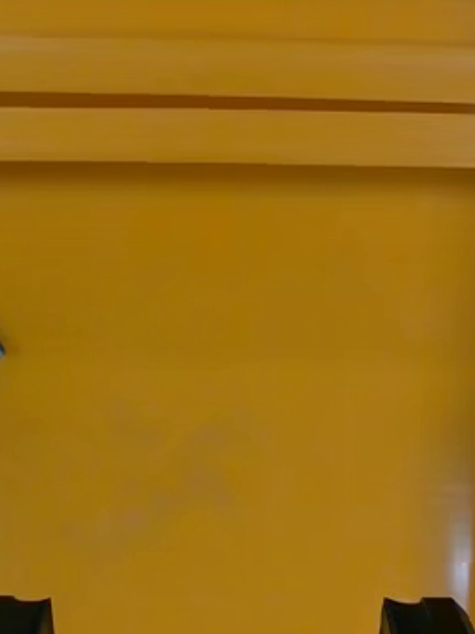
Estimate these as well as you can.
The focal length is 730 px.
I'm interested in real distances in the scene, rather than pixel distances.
Q: Determine the distance from the spot at column 200, row 26 to the spot at column 46, row 167. Reply in plain English.
A: The actual distance between the spot at column 200, row 26 and the spot at column 46, row 167 is close to 8 cm.
Q: If I'm looking through this camera, how far away is the spot at column 472, row 607? Reply in plain English.
A: The distance from the camera to the spot at column 472, row 607 is 33 cm.
Q: Quick check: how far is the spot at column 472, row 607 from the spot at column 143, row 312? Reply in plain English.
A: The spot at column 472, row 607 and the spot at column 143, row 312 are 20 cm apart.
Q: What distance is the spot at column 200, row 26 from the camera at? Reply in plain English.
A: In camera coordinates, the spot at column 200, row 26 has a depth of 25 cm.
Q: Based on this photo, what's the distance between the spot at column 0, row 211 and the spot at column 109, row 338? Reply in plain English.
A: The straight-line distance between the spot at column 0, row 211 and the spot at column 109, row 338 is 6 cm.
